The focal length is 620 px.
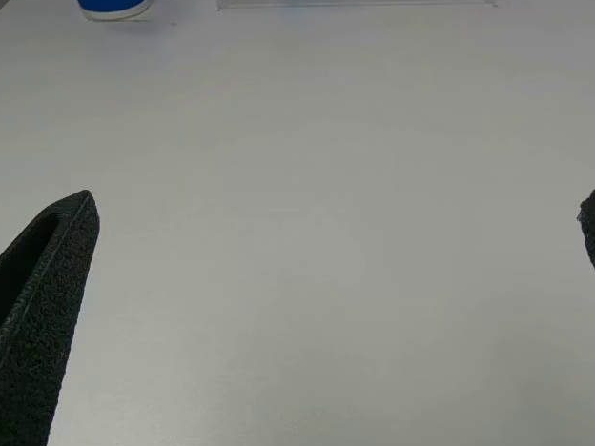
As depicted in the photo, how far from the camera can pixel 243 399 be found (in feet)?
0.782

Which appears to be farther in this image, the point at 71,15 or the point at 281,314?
the point at 71,15

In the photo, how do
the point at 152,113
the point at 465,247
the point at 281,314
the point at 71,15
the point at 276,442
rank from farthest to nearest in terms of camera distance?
the point at 71,15 > the point at 152,113 > the point at 465,247 > the point at 281,314 > the point at 276,442

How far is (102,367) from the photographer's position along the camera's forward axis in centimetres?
25.2

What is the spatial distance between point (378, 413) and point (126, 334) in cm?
11.1

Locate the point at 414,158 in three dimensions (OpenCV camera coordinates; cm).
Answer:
(6.7, -3.7, 35.4)

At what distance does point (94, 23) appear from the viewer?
0.522 m

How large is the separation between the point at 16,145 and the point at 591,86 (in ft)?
1.229

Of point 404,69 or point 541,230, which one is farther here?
point 404,69

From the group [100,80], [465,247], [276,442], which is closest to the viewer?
[276,442]

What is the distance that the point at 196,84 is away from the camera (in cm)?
42.9

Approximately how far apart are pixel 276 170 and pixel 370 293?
0.343ft

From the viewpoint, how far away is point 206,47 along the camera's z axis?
0.475 meters

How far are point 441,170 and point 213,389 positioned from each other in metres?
0.180

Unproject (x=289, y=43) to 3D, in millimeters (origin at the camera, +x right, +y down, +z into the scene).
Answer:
(-6, -139, 476)

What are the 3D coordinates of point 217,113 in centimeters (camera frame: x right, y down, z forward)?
(-5.1, -7.1, 39.8)

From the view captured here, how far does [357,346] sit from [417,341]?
0.025 meters

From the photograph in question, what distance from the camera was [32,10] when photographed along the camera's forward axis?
551 millimetres

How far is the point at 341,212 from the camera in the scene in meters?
0.319

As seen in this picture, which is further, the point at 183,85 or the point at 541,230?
the point at 183,85

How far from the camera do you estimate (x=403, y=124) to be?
381 millimetres

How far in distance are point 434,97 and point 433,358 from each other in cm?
21.0

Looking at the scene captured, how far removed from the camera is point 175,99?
1.357 ft
